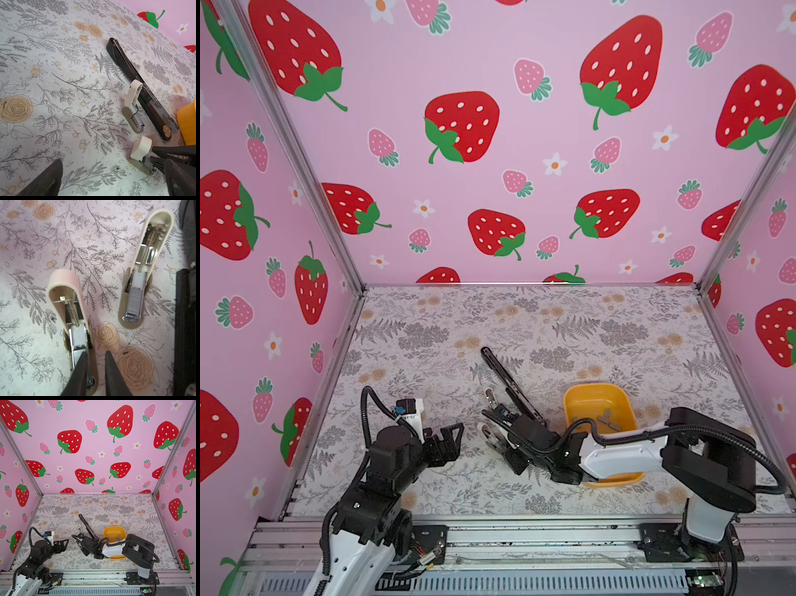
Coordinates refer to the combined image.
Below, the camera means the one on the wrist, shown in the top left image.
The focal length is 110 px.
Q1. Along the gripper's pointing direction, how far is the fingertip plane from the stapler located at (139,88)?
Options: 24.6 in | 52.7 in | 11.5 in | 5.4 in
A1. 5.4 in

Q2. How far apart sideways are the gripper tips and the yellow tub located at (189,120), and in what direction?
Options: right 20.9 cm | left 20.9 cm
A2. right 20.9 cm

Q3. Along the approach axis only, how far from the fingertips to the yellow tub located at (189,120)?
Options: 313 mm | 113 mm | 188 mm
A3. 188 mm

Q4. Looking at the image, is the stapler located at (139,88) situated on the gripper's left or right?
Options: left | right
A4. right

